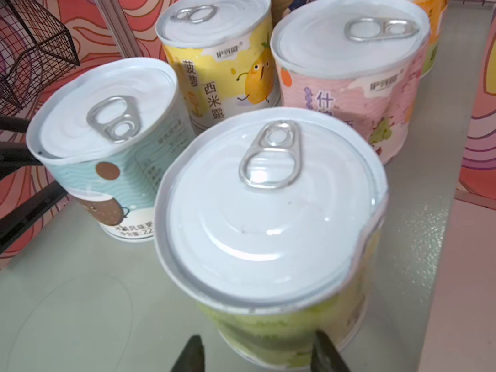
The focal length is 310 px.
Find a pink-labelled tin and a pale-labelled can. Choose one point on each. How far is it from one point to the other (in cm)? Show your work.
Pink-labelled tin: pixel (348, 46), depth ≈ 14.7 cm
Pale-labelled can: pixel (110, 130), depth ≈ 13.9 cm
Gap in the image plane ≈ 11.6 cm
Depth gap = 14.7 − 13.9 = 0.8 cm
Distance = √(gap in the image plane² + depth gap²) = √(11.6² + 0.8²) = 11.6 cm
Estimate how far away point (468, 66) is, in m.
0.21
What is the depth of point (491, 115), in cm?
46.6
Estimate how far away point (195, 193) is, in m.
0.10
